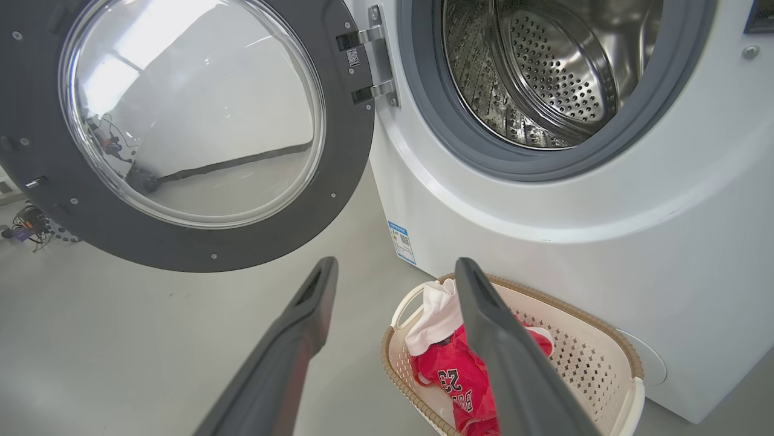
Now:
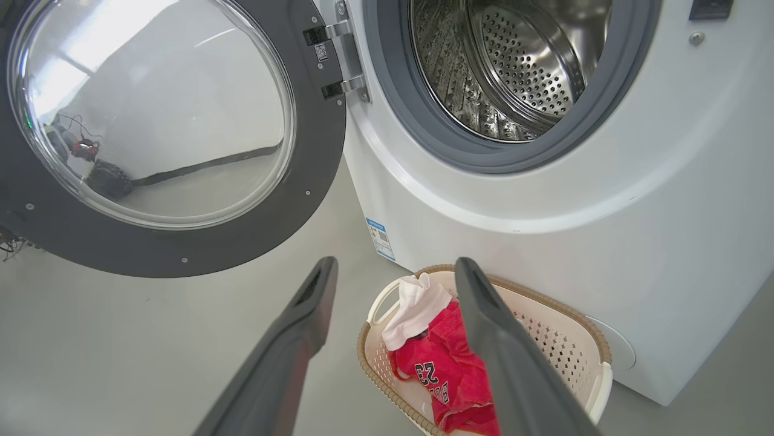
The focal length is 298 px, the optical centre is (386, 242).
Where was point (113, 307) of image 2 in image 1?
[139, 301]
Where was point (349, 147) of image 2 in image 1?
[375, 150]
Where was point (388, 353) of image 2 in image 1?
[410, 358]
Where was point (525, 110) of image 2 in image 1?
[553, 115]
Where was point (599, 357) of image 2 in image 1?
[630, 372]
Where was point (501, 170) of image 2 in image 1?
[533, 178]
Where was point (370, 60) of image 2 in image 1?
[401, 65]
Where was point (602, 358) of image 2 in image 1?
[634, 373]
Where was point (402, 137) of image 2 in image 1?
[430, 142]
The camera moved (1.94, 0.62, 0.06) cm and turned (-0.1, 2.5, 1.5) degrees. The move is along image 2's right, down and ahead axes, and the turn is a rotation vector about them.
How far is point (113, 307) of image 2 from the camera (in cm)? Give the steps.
Same point in image 1: (139, 301)
Lens distortion: small
Without the rotation = (139, 301) rotated by (0.1, -2.5, -1.5) degrees = (118, 310)
Parallax in x = 118 - 113 = 5 px, too small to triangulate
Depth ≈ 87.2 cm
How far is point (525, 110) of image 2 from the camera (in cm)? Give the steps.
Same point in image 1: (553, 115)
Lens distortion: small
Without the rotation = (553, 115) rotated by (0.1, -2.5, -1.5) degrees = (533, 113)
Parallax in x = 533 - 525 = 8 px, too small to triangulate
Depth ≈ 61.8 cm
